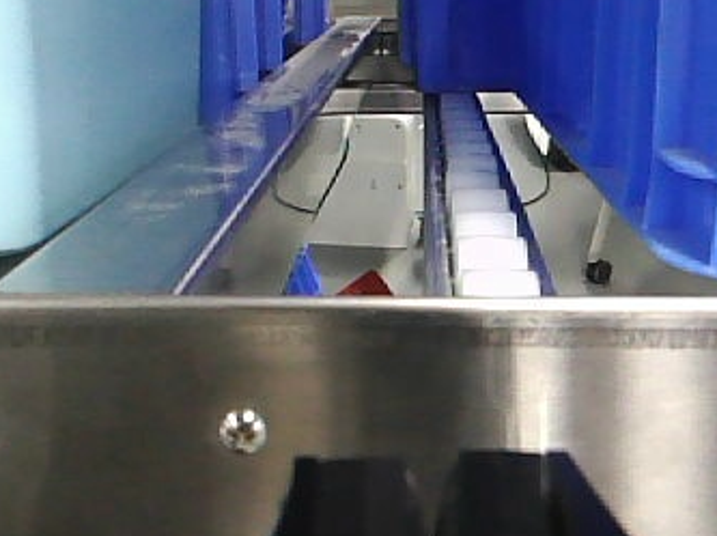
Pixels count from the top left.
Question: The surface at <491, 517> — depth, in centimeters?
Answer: It's roughly 9.8 cm from the lens.

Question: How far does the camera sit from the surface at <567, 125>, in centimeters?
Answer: Around 46.3 cm.

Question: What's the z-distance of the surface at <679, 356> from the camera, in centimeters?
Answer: Roughly 20.7 cm from the viewpoint.

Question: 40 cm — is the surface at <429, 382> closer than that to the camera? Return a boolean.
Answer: true

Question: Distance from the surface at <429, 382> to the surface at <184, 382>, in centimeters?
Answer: roughly 4.8 cm

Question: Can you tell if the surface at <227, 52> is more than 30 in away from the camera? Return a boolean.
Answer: false

